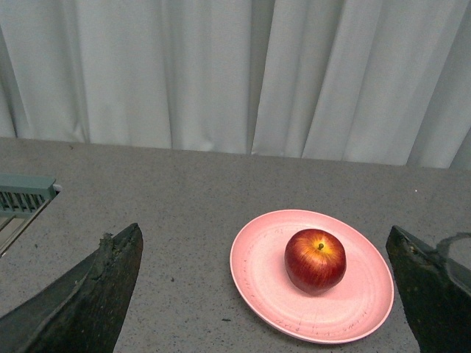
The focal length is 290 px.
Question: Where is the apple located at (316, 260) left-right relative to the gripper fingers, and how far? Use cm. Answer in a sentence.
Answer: It comes to 9.2 cm to the right.

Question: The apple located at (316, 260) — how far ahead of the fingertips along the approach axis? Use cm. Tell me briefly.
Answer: About 18.7 cm, forward only.

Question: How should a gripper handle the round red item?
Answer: Grip it gently around its sides so it doesn't bruise or roll away.

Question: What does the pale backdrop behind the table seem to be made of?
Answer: It seems to be made of fabric.

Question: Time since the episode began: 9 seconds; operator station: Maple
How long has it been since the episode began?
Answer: It has been 9 seconds since the episode began.

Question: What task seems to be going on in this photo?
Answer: Moving fruit to or from a plate

